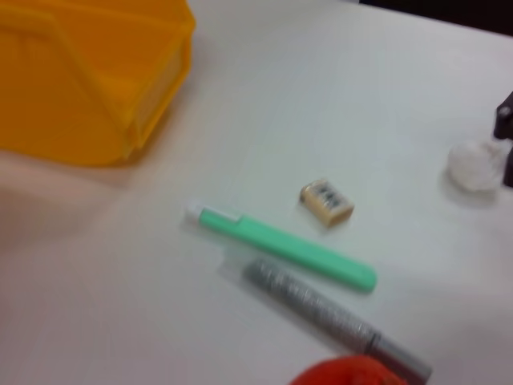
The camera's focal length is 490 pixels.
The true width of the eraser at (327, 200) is 0.9 inches.
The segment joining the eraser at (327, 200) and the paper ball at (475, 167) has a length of 4.7 inches.
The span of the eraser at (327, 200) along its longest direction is 1.4 inches.
